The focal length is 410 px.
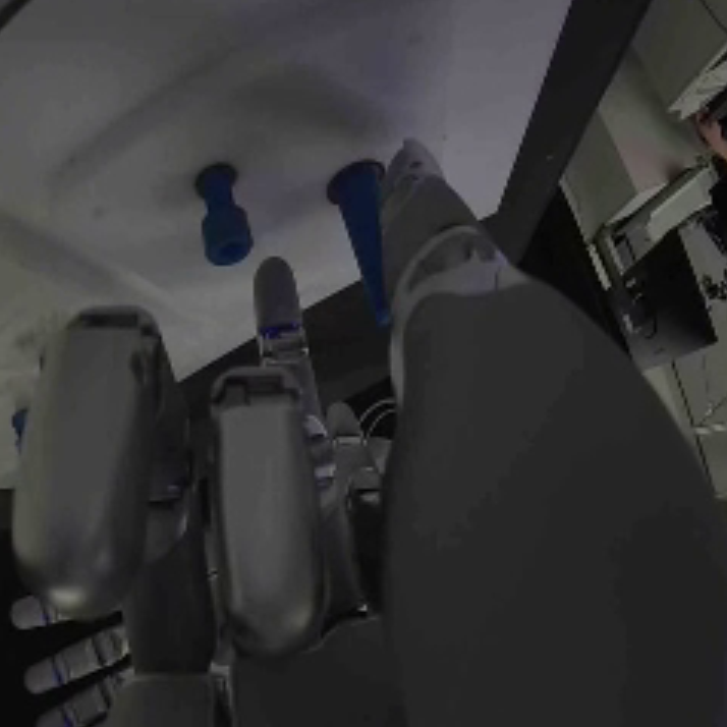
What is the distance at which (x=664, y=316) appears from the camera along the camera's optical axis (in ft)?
3.836

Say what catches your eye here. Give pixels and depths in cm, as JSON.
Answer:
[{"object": "board", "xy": [114, 7], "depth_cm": 6.3}]

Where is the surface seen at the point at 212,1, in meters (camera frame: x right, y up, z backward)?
(-0.034, 0.059, -0.072)

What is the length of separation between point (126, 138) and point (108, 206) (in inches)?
0.80

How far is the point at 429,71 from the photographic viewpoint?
0.108 metres

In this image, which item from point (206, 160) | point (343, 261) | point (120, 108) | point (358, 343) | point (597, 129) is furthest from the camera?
point (597, 129)

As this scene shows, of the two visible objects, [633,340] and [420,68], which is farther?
[633,340]

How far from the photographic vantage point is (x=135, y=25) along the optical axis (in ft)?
0.225

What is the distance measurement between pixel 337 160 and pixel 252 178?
0.028 metres

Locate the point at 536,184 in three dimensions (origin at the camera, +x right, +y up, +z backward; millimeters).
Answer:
(105, 91, -233)

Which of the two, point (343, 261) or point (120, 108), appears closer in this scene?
point (120, 108)

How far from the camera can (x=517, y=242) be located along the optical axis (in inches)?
12.58

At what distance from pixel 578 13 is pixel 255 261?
0.472ft

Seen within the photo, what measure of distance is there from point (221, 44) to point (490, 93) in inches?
3.88

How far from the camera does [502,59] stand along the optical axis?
121 mm

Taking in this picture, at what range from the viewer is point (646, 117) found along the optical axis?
41.99 inches

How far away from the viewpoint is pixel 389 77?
10.5 cm

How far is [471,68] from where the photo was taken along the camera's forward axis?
0.397 ft
